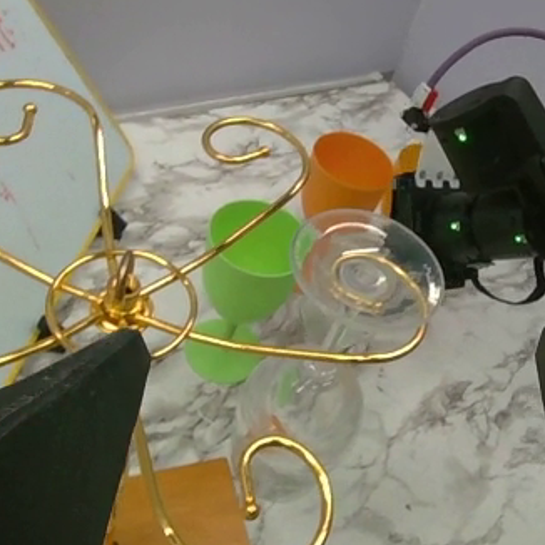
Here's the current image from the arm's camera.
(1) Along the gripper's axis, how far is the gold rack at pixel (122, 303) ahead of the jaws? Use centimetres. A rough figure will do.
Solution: around 7 cm
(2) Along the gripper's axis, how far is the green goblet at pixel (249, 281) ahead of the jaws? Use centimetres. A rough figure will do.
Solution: around 23 cm
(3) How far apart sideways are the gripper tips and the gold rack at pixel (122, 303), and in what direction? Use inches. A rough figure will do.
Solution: left by 4 in
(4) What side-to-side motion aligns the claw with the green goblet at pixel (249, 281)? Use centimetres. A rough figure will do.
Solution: left by 9 cm
